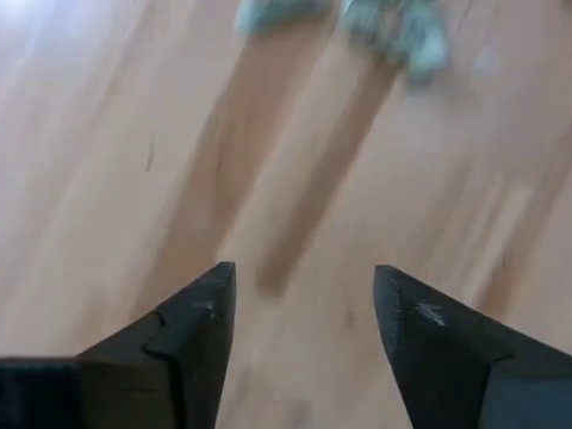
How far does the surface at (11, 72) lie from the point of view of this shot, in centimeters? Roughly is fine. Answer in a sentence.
The surface at (11, 72) appears at a camera distance of 25 centimeters.
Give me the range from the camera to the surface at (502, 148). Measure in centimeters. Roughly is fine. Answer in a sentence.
The surface at (502, 148) appears at a camera distance of 20 centimeters.
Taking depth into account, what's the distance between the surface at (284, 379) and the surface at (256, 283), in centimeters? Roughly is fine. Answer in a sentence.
The real-world distance between the surface at (284, 379) and the surface at (256, 283) is approximately 5 centimeters.
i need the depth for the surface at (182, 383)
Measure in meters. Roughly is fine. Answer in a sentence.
The estimated depth of the surface at (182, 383) from the camera is 0.06 meters.
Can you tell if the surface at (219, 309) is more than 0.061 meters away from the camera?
Yes
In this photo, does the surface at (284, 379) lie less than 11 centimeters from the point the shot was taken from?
No
